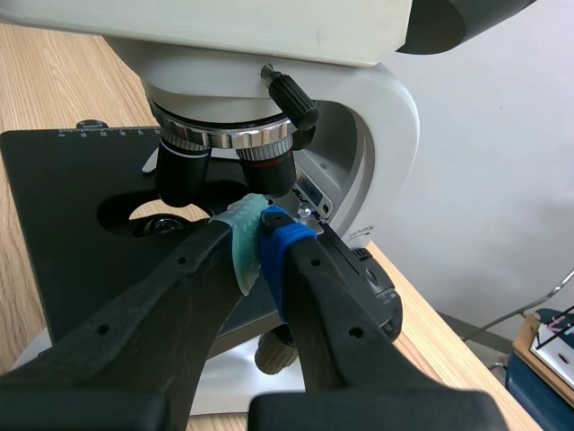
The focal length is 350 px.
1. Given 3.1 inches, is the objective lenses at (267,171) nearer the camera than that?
No.
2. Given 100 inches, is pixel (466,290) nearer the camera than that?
Yes.
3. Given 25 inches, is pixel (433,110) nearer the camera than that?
No.
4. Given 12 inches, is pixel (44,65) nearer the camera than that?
No.
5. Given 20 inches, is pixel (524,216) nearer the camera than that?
No.
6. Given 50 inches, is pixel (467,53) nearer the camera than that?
Yes.
